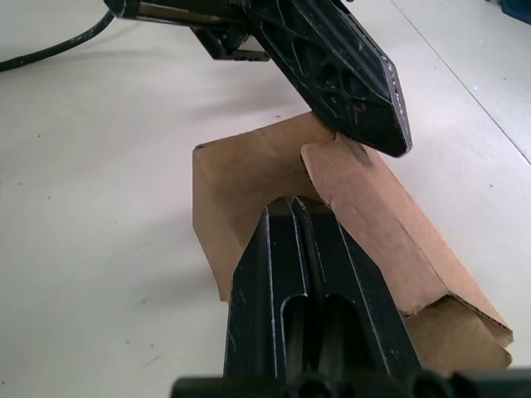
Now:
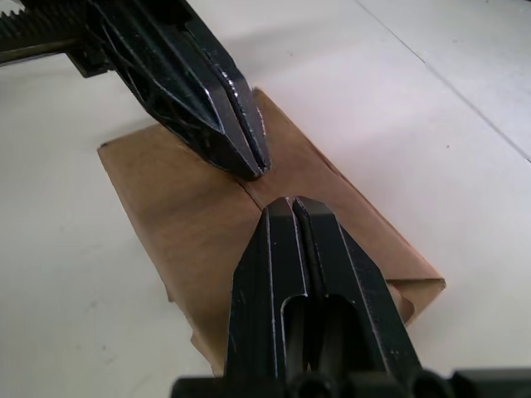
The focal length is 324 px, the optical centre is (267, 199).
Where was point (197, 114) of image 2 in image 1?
moved
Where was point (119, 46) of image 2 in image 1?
moved
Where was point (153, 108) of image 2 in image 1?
moved
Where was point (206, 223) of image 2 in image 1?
hidden
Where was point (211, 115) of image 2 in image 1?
moved
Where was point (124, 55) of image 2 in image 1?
moved
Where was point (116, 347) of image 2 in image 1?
[162, 347]
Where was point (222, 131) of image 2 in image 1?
moved
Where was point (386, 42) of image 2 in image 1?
[435, 70]
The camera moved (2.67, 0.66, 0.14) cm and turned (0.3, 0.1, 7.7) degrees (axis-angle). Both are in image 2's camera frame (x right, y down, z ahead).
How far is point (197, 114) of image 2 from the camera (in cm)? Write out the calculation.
Same point in image 1: it moved, so can't triangulate
Depth ≈ 9.8 cm
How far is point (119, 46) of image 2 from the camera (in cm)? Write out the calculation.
Same point in image 1: it moved, so can't triangulate
Depth ≈ 9.9 cm
